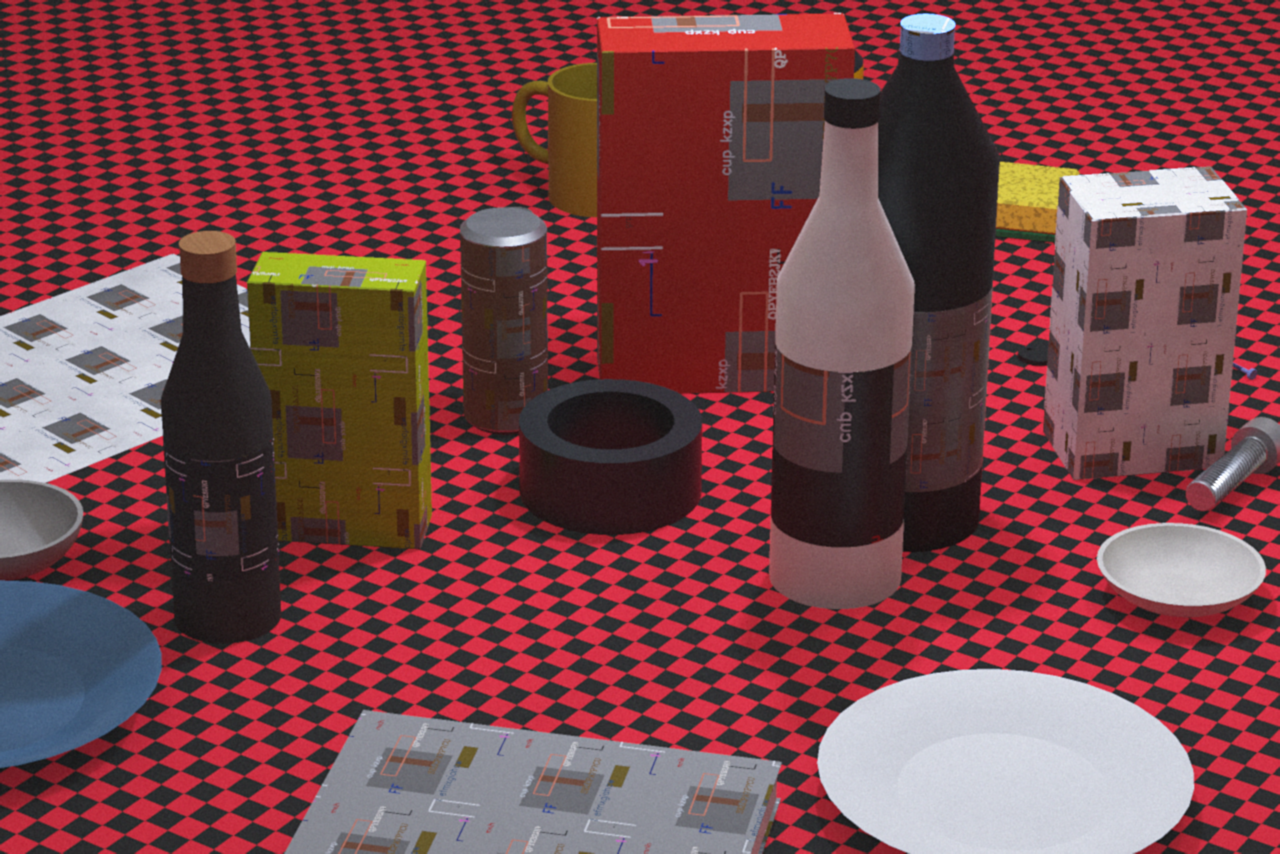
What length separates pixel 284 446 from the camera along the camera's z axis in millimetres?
2025

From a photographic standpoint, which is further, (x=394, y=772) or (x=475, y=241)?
(x=475, y=241)

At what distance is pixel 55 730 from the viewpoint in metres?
1.862

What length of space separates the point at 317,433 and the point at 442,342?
0.939ft

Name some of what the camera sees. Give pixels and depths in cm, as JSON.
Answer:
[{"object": "bolt", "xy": [1237, 463], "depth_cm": 210.1}]

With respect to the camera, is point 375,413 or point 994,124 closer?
point 375,413

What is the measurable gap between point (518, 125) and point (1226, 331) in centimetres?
62.2

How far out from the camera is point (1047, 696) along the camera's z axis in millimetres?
1879

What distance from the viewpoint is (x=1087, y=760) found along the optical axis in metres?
1.842

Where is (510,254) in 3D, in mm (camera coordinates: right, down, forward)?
(-78, -104, 2116)

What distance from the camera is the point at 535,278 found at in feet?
6.997

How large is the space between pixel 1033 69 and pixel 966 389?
2.536 ft

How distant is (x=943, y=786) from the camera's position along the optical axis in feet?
5.969

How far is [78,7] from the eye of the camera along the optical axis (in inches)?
111.76

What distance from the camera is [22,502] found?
2058 millimetres

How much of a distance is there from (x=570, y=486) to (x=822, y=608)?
17.2 centimetres

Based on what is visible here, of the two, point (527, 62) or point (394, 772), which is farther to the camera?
point (527, 62)

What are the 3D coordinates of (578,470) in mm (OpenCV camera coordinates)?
(-36, 25, 2048)
